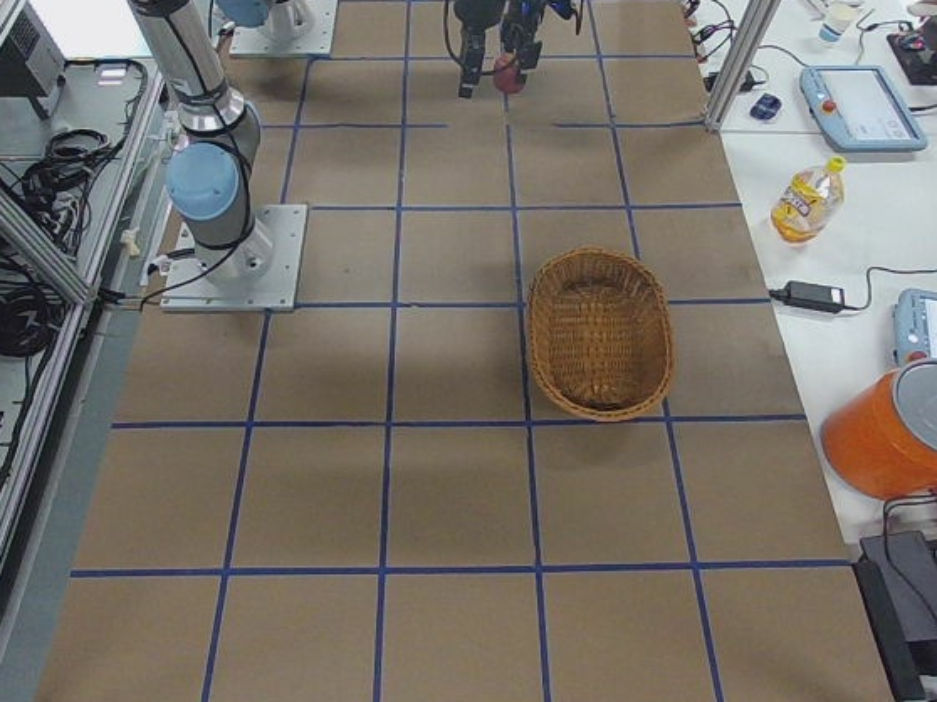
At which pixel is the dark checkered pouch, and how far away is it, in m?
(766, 106), 1.520 m
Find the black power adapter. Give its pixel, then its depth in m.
(823, 296), 1.254 m
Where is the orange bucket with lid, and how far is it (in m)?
(924, 427), 0.916 m
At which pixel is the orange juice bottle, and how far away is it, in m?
(810, 202), 1.262 m
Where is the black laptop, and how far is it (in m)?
(912, 610), 0.906 m
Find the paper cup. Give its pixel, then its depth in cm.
(832, 29), 165.3 cm
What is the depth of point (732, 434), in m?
1.047
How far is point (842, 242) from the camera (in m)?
1.345
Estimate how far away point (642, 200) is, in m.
1.302
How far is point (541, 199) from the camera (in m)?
1.309
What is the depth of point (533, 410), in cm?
107.3
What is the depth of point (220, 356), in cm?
112.8
